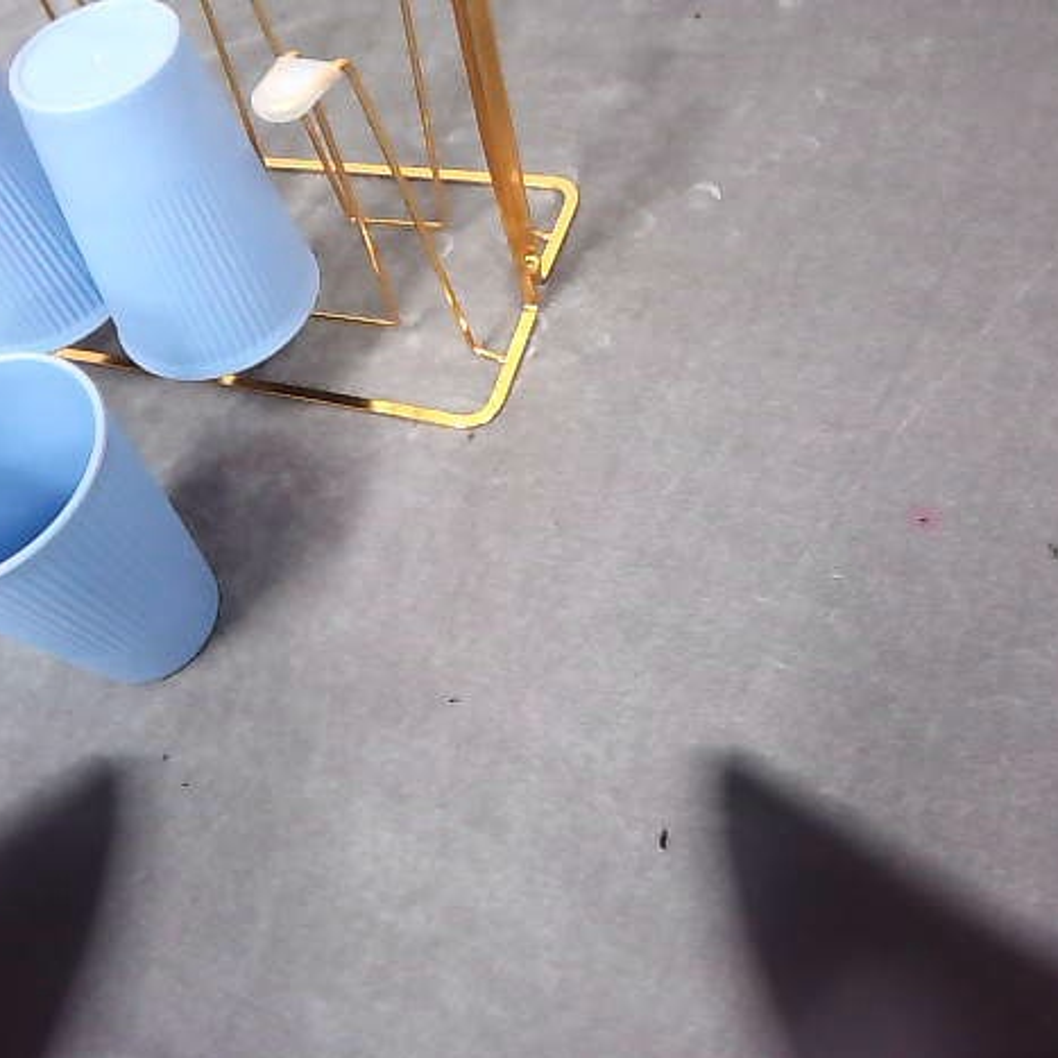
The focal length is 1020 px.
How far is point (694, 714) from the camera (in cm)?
32.0
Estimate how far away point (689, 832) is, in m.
0.30
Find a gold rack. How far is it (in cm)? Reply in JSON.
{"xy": [531, 243], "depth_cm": 39.4}
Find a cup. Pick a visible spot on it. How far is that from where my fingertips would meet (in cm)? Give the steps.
Where the fingertips would meet: pixel (425, 785), depth ≈ 12.3 cm
Cup: pixel (200, 259), depth ≈ 35.1 cm
Ahead = object depth - fingertip depth = 35.1 - 12.3 = 22.8 cm
Right of the fingertips ≈ -7.5 cm
Down from the fingertips ≈ -12.6 cm
Total distance = sqrt(ahead^2 + right^2 + down^2) = sqrt(22.8^2 + (-7.5)^2 + (-12.6)^2) = 27.1 cm
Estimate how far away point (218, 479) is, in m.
0.42
